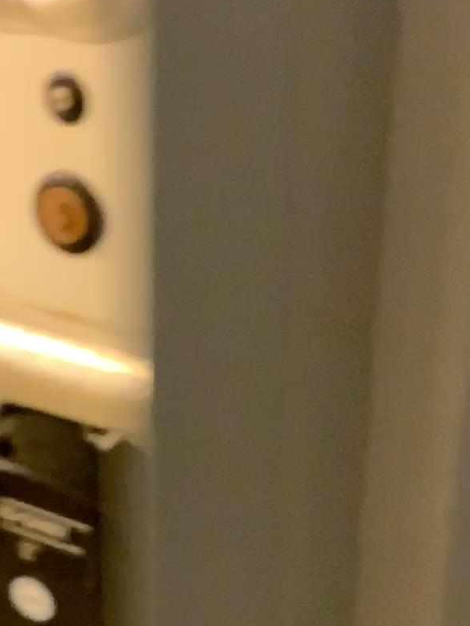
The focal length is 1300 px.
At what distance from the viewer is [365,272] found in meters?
0.16

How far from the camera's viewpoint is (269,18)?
5.4 inches

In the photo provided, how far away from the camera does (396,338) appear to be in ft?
0.48

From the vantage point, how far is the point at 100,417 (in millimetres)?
1411

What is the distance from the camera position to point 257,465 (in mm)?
172

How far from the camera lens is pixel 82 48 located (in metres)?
1.48

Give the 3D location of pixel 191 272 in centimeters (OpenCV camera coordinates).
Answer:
(-1, -1, 18)

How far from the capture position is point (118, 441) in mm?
1571

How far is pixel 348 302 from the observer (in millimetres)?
167

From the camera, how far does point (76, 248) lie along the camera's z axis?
61.6 inches
